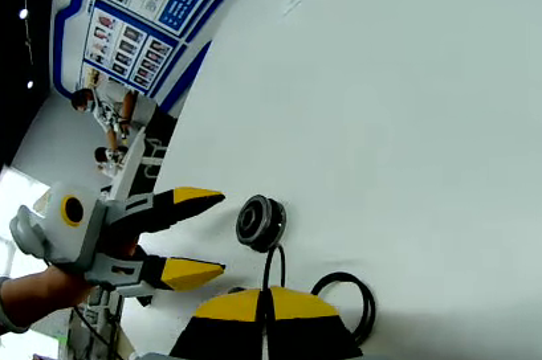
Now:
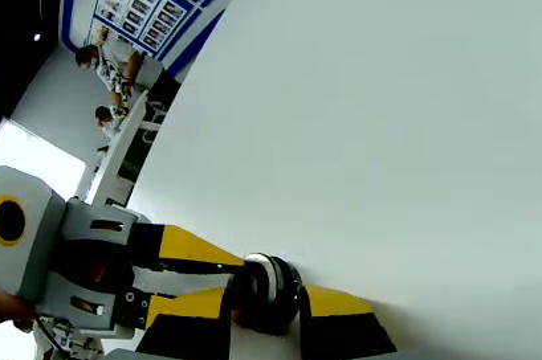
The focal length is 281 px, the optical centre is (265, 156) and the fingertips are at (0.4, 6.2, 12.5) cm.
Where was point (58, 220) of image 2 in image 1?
[103, 213]
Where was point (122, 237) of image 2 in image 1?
[149, 205]
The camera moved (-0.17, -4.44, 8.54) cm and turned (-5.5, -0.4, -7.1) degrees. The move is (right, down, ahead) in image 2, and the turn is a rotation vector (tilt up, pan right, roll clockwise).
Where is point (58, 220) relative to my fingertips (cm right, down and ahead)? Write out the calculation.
In image 1: (103, 213)
Lens distortion: too large to triangulate
Estimated depth ≈ 14.2 cm
Right of the camera ≈ -13.3 cm
Down from the camera ≈ 4.1 cm
From the fingertips = (right, down, depth) − fingertips = (-13.3, 4.1, 14.2) − (0.4, 6.2, 12.5) = (-13.7, -2.1, 1.7) cm
Is that point where the fingertips would close? no
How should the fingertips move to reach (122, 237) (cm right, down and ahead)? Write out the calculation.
In image 1: (149, 205)
Lens distortion: too large to triangulate
Estimated depth ≈ 14.2 cm
Right of the camera ≈ -8.2 cm
Down from the camera ≈ 4.7 cm
From the fingertips = (right, down, depth) − fingertips = (-8.2, 4.7, 14.2) − (0.4, 6.2, 12.5) = (-8.6, -1.5, 1.7) cm
Is that point where the fingertips would close? no
